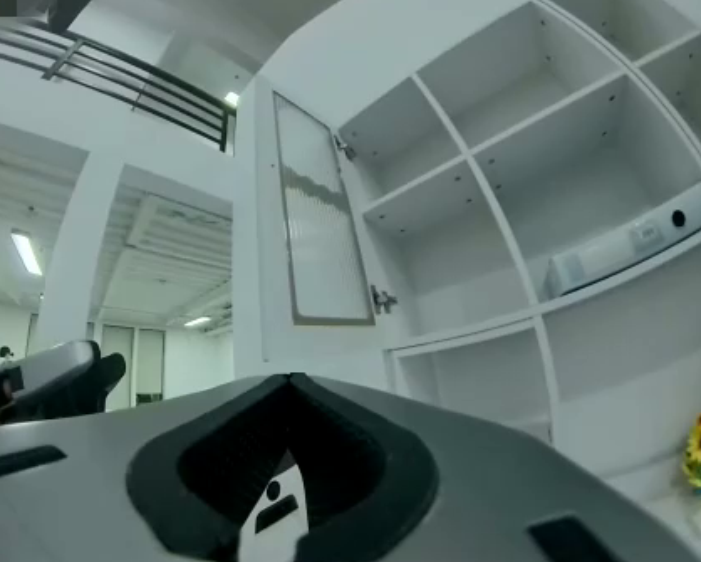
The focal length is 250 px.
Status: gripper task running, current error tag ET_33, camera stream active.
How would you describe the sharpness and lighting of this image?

Slightly soft, with cool indoor lighting

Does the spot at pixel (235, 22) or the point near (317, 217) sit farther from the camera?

The spot at pixel (235, 22).

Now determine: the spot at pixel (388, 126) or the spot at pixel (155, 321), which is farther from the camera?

The spot at pixel (155, 321).

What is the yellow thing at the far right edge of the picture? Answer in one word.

Flower

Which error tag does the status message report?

The status message reports error tag ET_33.

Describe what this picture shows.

A wrist or gripper camera looks up past a grey and black gripper at white wall shelving with an open glass-panelled door, in a white room with a railing above.

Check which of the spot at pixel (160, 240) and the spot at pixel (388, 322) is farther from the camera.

The spot at pixel (160, 240).

